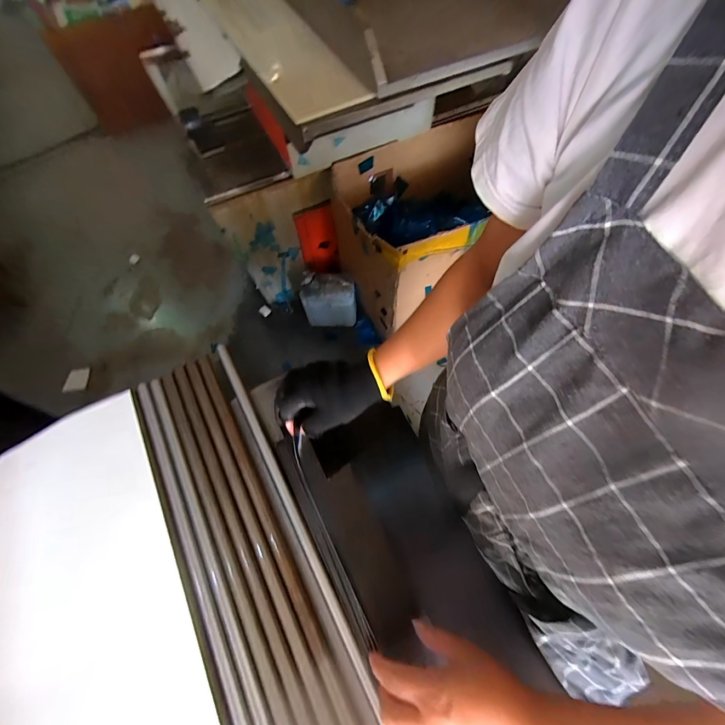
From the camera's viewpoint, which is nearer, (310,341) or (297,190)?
(297,190)

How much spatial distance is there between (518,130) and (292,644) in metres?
0.513

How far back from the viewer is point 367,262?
112.7cm

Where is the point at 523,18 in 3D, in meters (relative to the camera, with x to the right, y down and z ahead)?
(0.582, -1.249, 1.227)

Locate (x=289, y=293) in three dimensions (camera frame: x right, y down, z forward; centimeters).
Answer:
(-34.2, -32.2, 157.4)

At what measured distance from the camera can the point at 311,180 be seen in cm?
117.0

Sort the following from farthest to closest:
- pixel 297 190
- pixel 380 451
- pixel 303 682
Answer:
pixel 297 190 > pixel 380 451 > pixel 303 682

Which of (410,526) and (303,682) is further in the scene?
(410,526)

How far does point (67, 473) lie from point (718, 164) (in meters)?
0.690

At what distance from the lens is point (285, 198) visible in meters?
1.198

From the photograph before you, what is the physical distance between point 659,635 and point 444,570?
1.060 feet

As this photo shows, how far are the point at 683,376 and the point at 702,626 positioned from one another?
0.112 meters

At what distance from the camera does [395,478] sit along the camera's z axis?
535 mm

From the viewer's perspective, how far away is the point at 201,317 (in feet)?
6.123

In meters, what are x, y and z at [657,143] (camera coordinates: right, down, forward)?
(0.126, -0.093, 0.145)

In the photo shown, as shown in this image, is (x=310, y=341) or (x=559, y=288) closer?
(x=559, y=288)

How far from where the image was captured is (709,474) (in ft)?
0.479

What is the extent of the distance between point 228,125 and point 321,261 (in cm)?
81.7

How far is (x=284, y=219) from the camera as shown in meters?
1.270

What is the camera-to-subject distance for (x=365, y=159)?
114.7 cm

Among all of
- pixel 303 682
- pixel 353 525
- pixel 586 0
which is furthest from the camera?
pixel 353 525

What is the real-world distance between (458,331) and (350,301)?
1157 millimetres

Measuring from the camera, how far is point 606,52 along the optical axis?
16.0cm
